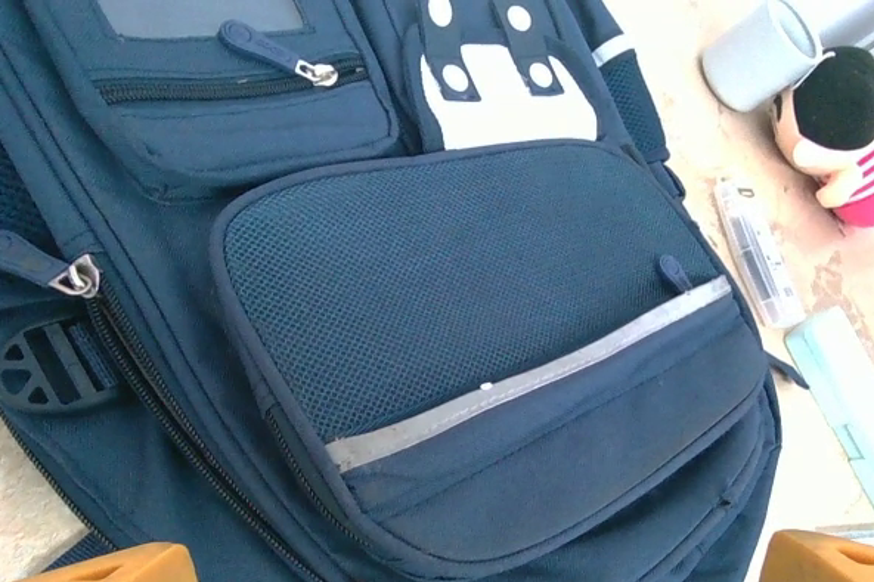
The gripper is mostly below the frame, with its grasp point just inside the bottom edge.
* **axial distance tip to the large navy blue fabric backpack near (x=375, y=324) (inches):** 4.4
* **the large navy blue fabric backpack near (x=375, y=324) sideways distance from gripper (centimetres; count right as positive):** -3.5
